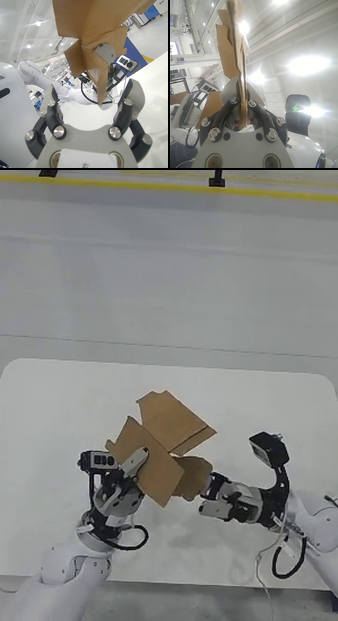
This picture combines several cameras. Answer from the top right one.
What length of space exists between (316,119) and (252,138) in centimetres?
481.5

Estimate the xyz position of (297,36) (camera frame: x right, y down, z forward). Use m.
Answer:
(2.134, -2.343, 3.892)

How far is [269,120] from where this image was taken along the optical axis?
73mm

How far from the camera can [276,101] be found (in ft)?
15.541

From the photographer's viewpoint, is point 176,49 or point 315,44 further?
point 176,49

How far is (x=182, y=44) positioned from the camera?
4.989 meters

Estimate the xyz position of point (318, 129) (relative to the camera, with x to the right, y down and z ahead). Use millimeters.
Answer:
(2926, 2054, 3580)

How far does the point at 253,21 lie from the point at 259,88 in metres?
4.037

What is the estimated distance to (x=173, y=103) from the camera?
0.539 m

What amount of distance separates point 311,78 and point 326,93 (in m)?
0.831

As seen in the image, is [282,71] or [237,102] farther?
[282,71]

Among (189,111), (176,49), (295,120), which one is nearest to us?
(189,111)

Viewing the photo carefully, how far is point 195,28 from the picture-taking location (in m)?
4.673

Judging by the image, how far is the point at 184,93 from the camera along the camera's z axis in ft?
2.016

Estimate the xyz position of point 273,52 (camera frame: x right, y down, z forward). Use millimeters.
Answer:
(1131, -1831, 4581)

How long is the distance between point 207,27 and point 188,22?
1454 mm

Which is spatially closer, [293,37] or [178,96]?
[178,96]

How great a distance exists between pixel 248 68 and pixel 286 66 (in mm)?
2612

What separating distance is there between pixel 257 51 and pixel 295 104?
523.6 centimetres

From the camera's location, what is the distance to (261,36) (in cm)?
466.8

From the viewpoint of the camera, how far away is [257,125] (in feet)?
0.269

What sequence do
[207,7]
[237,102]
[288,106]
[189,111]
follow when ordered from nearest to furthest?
[237,102], [189,111], [288,106], [207,7]

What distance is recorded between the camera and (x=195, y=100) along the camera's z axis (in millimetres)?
237
